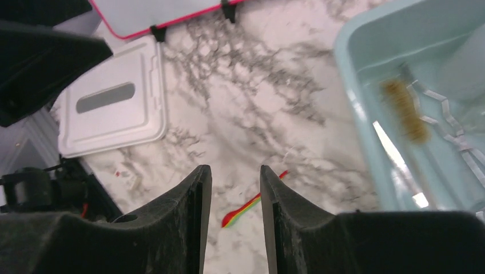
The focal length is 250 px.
Along the approach direction, how far is the teal bin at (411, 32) past the fingertips? I need it in cm.
Approx. 16.2 cm.
Along the approach direction, how far is the brown-bristle brush at (394, 87) past the fingertips? I need it in cm.
Approx. 17.9 cm.
Left or right: which way must the jaws travel to line up with the teal bin?
Right.
